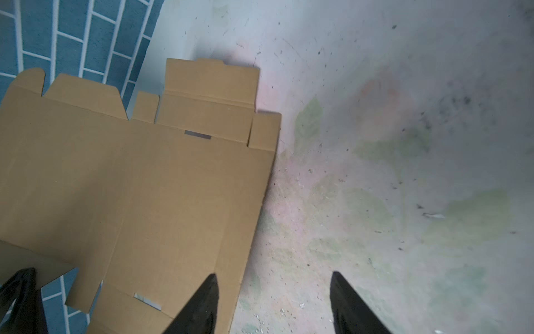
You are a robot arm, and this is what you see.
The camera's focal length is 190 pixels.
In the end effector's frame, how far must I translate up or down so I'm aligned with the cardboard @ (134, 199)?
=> down: 2 inches
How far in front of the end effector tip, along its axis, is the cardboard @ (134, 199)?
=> approximately 6 inches
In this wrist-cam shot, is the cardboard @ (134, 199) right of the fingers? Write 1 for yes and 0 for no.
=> 0
